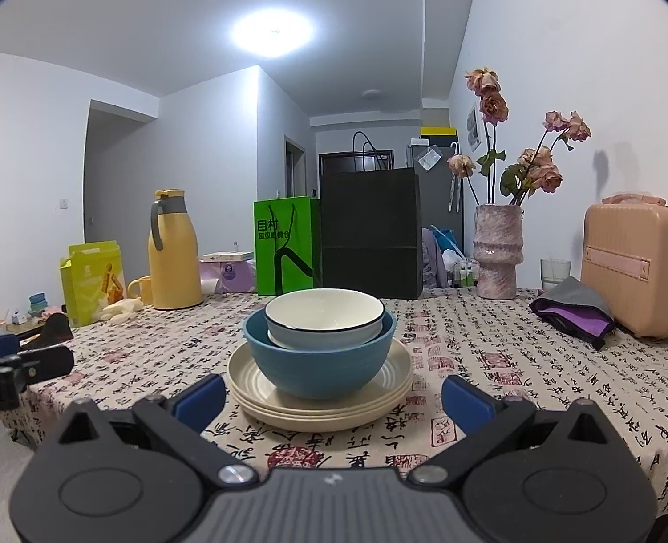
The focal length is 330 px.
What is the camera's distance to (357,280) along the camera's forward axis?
0.912 meters

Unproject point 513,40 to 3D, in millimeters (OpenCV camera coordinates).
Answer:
(896, -1197, 1190)

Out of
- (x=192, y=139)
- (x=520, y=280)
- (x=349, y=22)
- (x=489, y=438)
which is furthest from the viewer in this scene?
(x=192, y=139)

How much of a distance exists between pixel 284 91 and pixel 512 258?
4.000 m

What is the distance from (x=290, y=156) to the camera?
179.75 inches

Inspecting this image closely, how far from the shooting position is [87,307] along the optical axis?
0.658 metres

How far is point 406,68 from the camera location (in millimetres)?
3277

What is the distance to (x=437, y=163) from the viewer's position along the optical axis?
3.254m

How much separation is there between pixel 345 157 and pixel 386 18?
8.812 feet

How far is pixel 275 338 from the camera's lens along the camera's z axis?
0.304 meters

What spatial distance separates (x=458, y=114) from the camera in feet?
9.497

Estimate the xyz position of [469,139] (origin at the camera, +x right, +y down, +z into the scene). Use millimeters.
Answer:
(1124, -1122, 2466)

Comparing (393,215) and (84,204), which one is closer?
(393,215)

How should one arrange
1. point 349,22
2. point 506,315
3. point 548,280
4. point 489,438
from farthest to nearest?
point 349,22 → point 548,280 → point 506,315 → point 489,438

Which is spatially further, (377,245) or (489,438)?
(377,245)

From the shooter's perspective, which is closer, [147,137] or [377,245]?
[377,245]

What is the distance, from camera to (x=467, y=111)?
246.4cm

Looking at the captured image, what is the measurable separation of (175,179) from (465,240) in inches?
123.93

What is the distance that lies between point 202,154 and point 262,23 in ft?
4.999

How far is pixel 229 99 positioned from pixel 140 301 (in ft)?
9.958

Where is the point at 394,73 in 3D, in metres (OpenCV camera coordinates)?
(0.712, -2.387, 3.411)

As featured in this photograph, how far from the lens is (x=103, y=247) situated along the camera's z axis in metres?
0.745

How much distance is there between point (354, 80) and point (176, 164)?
2.349 meters
